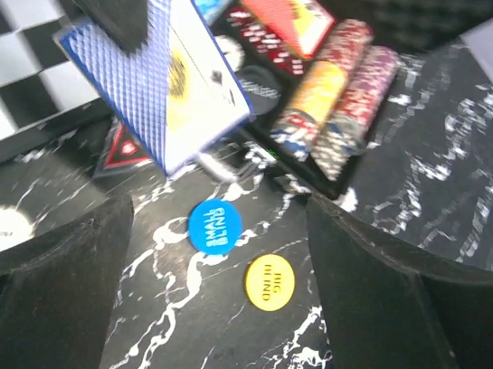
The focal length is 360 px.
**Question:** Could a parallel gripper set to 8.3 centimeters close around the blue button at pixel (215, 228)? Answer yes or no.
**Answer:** yes

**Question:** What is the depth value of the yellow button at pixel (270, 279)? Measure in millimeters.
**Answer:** about 330 millimeters

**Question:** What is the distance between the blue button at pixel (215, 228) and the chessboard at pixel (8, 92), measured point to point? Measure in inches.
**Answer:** about 7.8 inches

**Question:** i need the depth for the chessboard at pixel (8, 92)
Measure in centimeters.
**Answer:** about 26.0 centimeters

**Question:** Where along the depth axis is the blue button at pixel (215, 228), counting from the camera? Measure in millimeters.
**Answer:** about 318 millimeters

